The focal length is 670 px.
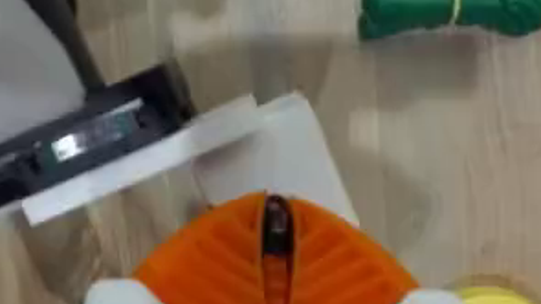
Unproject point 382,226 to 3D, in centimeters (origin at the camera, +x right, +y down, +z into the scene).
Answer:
(6.4, 4.3, 38.4)

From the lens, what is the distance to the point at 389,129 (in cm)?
37.7

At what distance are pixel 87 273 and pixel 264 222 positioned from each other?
9.43 inches

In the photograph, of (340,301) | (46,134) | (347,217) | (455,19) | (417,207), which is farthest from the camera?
(417,207)

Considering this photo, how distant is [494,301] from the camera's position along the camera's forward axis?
37.4 centimetres

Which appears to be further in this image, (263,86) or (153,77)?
(263,86)

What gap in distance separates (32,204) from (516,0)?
26.5 centimetres

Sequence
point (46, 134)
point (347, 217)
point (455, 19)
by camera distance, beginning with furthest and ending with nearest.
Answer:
point (455, 19) → point (347, 217) → point (46, 134)

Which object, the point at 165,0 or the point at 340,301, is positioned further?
the point at 165,0

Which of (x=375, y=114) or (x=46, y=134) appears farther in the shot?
(x=375, y=114)

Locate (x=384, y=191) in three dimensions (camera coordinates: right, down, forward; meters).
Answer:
(0.064, 0.023, 0.381)

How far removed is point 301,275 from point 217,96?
0.717 ft

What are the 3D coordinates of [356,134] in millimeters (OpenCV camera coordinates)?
(48, -9, 377)

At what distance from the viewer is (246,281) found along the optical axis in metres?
0.167

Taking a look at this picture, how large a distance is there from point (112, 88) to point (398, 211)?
236 mm

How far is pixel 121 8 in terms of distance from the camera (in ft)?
1.210

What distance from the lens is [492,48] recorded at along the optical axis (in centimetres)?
37.1

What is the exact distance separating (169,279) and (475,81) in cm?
26.1

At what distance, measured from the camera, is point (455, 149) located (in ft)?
1.242

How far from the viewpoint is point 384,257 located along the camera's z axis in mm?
172

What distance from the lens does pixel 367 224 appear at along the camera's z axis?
15.13 inches

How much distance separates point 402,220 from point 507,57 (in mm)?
106

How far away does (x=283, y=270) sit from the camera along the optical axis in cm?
17.5
